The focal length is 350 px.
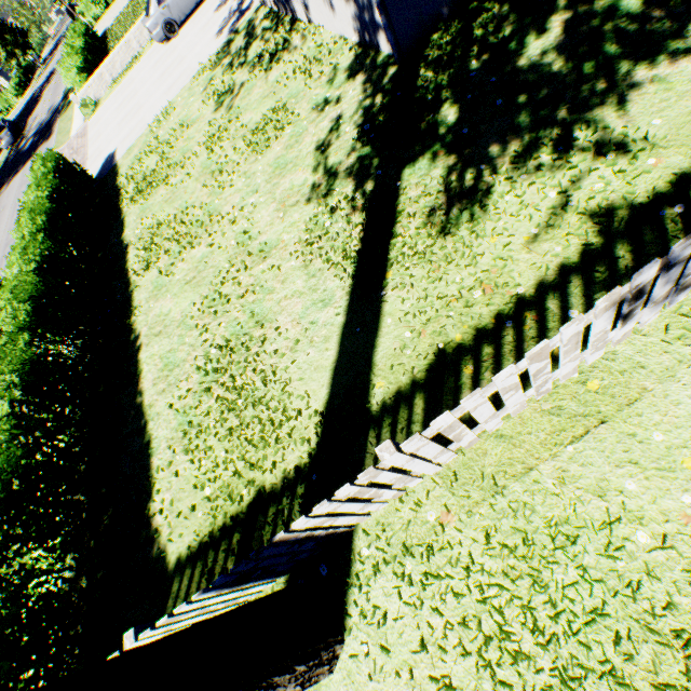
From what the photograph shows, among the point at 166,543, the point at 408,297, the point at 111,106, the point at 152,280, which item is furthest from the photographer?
the point at 111,106

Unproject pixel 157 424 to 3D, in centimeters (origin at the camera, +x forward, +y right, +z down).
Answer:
(628, -343, 144)

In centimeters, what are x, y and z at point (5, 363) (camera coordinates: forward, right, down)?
(650, -639, 34)

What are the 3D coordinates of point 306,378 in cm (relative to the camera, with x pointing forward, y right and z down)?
(497, -57, 47)

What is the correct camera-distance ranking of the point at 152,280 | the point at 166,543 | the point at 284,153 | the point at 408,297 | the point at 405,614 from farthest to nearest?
the point at 152,280 > the point at 284,153 > the point at 166,543 > the point at 408,297 > the point at 405,614

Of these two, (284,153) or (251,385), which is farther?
(284,153)

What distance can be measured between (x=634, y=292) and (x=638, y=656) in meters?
2.62

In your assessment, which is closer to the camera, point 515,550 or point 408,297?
point 515,550

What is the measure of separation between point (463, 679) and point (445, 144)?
6433mm

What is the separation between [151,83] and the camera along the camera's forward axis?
16094mm

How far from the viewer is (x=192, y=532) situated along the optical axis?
494cm

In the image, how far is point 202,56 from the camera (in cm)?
1362

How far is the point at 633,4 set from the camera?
459cm

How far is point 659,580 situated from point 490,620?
130 centimetres

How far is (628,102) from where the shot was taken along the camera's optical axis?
4.11 metres

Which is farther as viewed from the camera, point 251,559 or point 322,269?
point 322,269

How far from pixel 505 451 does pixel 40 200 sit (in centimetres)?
1399

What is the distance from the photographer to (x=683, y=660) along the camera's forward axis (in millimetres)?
2354

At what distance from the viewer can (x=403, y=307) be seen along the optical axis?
4.61m

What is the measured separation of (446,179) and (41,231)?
1058cm

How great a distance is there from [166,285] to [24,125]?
48.4 meters

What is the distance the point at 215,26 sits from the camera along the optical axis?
565 inches

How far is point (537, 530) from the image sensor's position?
3039 millimetres
